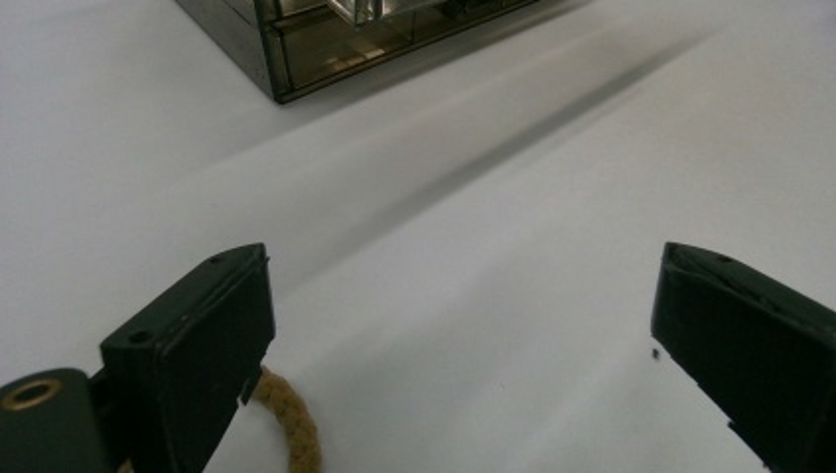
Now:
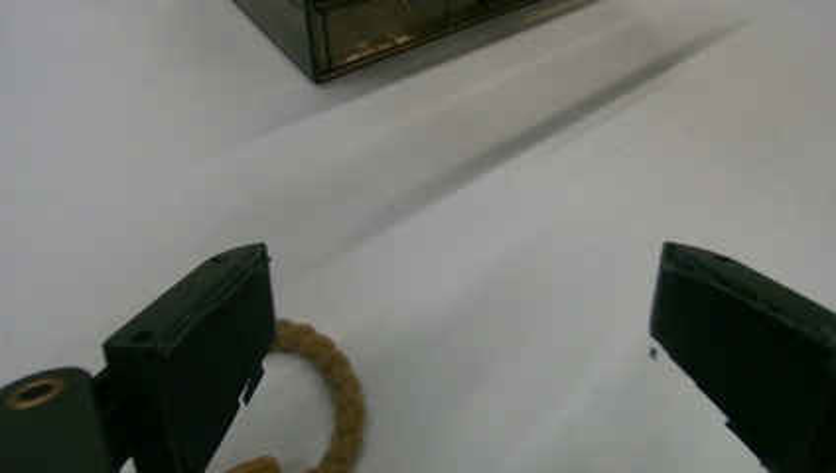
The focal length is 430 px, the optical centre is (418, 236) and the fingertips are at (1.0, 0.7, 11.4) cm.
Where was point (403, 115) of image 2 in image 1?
[368, 134]
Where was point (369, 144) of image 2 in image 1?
[333, 166]
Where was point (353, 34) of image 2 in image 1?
[317, 52]
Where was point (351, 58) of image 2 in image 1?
[314, 77]
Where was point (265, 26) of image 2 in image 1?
[225, 46]
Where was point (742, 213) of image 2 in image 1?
[717, 225]
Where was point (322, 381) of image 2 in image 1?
[274, 426]
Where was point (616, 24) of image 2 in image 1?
[585, 35]
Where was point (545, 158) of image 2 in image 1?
[517, 174]
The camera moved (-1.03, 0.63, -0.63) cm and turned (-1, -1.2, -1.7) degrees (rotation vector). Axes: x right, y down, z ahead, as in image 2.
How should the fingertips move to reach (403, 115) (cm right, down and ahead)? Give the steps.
In image 1: (368, 134)
Lens distortion: small
With the camera's turn undone = (368, 134) rotated by (1, 1.2, 1.7) degrees = (380, 125)
Shift in x = 380 - 403 = -23 px
Pixels from centre = 380 - 418 = -38 px
Depth = (focal length * move right - pixels from centre * move ahead) / shift = (430 * (-1.03) - (-38) * (-0.63)) / (-23) = (-442.9 - 23.94) / (-23) = -466.84 / (-23) = 20.3 cm
Right of the camera = (x - centre x) * depth / focal length = (403 - 418) * 20.3 / 430 = -0.7 cm
Down from the camera = (y - centre y) * depth / focal length = (115 - 236) * 20.3 / 430 = -5.7 cm
Offset = (right, down, depth) - fingertips = (-0.7, -5.7, 20.3) - (1.0, 0.7, 11.4) = (-1.7, -6.4, 8.9) cm
Between the fingers? no
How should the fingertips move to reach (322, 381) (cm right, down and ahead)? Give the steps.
In image 1: (274, 426)
Lens distortion: small
With the camera's turn undone = (274, 426) rotated by (1, 1.2, 1.7) degrees = (280, 412)
Shift in x = 280 - 322 = -42 px
Pixels from centre = 280 - 418 = -138 px
Depth = (focal length * move right - pixels from centre * move ahead) / shift = (430 * (-1.03) - (-138) * (-0.63)) / (-42) = (-442.9 - 86.94) / (-42) = -529.84 / (-42) = 12.6 cm
Right of the camera = (x - centre x) * depth / focal length = (322 - 418) * 12.6 / 430 = -2.8 cm
Down from the camera = (y - centre y) * depth / focal length = (381 - 236) * 12.6 / 430 = 4.2 cm
Offset = (right, down, depth) - fingertips = (-2.8, 4.2, 12.6) - (1.0, 0.7, 11.4) = (-3.8, 3.5, 1.2) cm
Between the fingers? no
